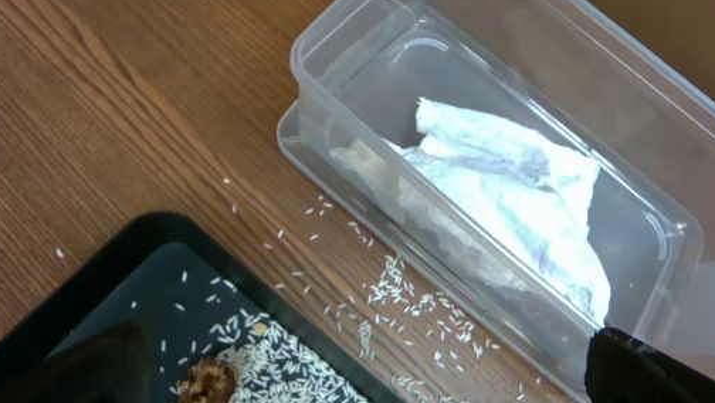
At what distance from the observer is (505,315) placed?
0.323 meters

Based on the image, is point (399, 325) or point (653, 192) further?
point (653, 192)

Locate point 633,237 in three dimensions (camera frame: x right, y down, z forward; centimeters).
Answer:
(22.7, 3.0, 37.2)

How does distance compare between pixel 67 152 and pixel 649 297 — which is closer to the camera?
pixel 67 152

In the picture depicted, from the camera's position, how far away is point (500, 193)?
288mm

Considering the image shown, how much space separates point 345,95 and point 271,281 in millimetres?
154

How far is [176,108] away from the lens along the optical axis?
1.105ft

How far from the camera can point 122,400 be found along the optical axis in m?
0.089

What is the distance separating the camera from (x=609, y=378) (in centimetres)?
8.8

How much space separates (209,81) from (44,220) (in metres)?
0.144

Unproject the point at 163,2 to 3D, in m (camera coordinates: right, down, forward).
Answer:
(-0.154, -0.158, 0.362)

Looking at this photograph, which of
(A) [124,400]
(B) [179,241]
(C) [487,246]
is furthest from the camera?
(B) [179,241]

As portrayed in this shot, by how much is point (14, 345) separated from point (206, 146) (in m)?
0.161

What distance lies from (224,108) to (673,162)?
1.135 feet

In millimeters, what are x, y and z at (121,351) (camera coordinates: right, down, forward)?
(-44, 28, 88)

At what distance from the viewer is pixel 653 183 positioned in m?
0.376

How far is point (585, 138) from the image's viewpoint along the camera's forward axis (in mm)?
384

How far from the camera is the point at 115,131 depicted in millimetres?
324

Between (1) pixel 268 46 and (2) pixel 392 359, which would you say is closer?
(2) pixel 392 359

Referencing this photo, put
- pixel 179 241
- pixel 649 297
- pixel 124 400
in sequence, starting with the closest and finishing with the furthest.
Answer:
pixel 124 400 → pixel 179 241 → pixel 649 297

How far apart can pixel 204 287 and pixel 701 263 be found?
372 mm

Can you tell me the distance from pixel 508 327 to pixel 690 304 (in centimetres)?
13.9

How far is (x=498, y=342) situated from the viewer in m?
0.326
